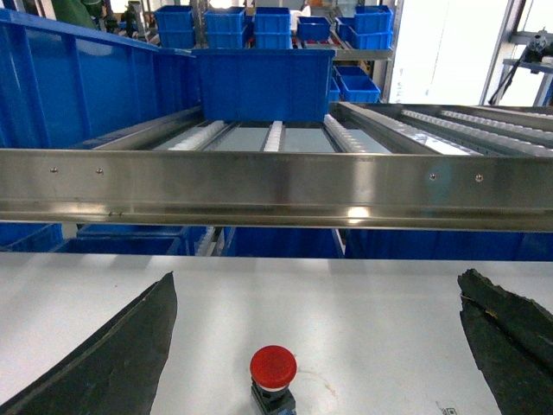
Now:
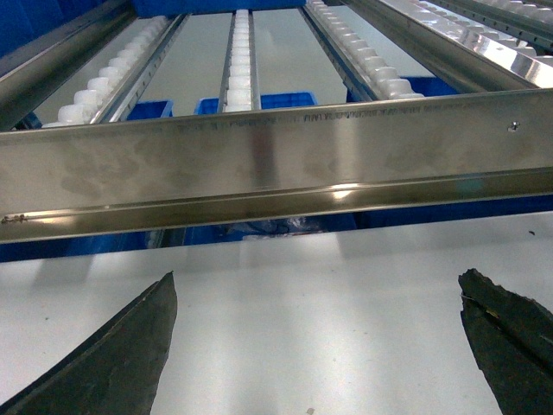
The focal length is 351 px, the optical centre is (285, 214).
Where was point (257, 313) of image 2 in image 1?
[263, 297]
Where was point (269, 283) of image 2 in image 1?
[274, 281]
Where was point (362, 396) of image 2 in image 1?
[331, 349]
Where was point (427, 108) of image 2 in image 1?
[376, 158]
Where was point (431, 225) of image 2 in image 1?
[400, 260]
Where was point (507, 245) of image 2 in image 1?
[456, 276]
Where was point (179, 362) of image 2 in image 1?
[204, 318]
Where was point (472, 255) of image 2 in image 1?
[428, 280]
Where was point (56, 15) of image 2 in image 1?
[153, 114]
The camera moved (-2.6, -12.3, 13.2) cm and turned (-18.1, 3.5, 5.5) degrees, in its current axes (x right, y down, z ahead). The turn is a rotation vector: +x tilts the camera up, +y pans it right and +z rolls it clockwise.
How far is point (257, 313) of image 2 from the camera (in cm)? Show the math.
Match in image 1: (263, 297)
Lens distortion: small
Corrected for the turn = (263, 297) rotated by (18.1, -3.5, -5.5) degrees = (245, 188)
Disparity in y = 188 - 313 = -125 px
Pixels from centre = 188 - 214 = -26 px
Depth = (focal length × move down - pixels from centre × move ahead) / disparity = (351 × (-12.3) - (-26) × 13.2) / (-125) = (-4317.3 - (-343.2)) / (-125) = -3974.1 / (-125) = 31.8 cm
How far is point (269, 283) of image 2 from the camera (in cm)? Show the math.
Match in image 1: (274, 281)
Lens distortion: small
Corrected for the turn = (274, 281) rotated by (18.1, -3.5, -5.5) degrees = (254, 171)
Disparity in y = 171 - 283 = -112 px
Pixels from centre = 171 - 214 = -43 px
Depth = (focal length × move down - pixels from centre × move ahead) / disparity = (351 × (-12.3) - (-43) × 13.2) / (-112) = (-4317.3 - (-567.6)) / (-112) = -3749.7 / (-112) = 33.5 cm
